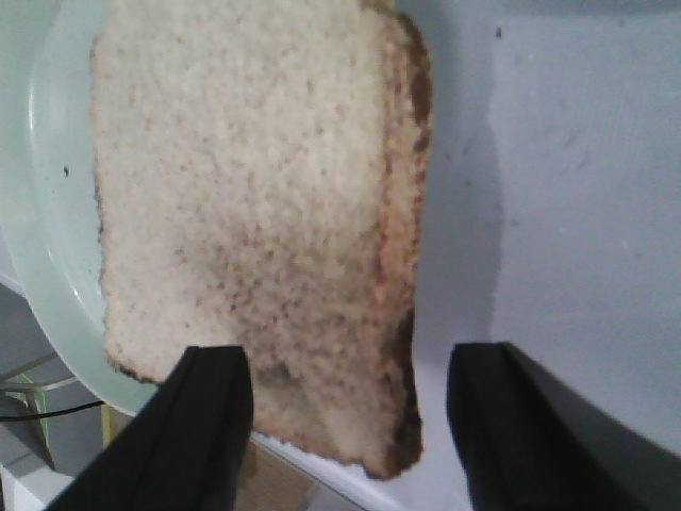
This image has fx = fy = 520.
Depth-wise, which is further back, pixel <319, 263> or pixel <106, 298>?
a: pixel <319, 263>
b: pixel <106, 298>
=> b
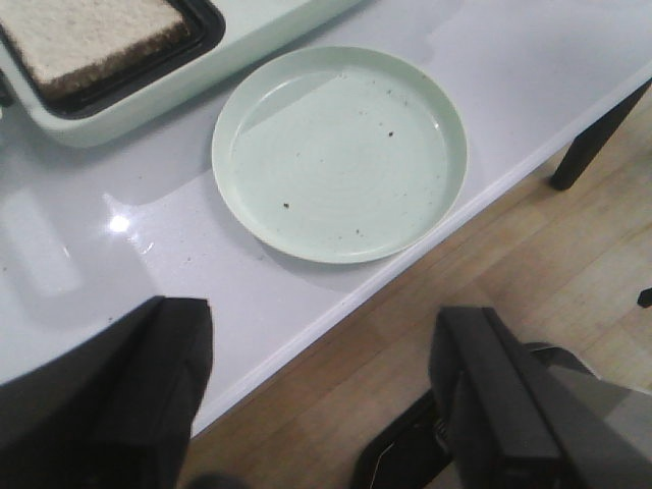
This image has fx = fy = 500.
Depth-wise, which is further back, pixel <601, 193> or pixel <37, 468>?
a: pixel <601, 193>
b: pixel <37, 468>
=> a
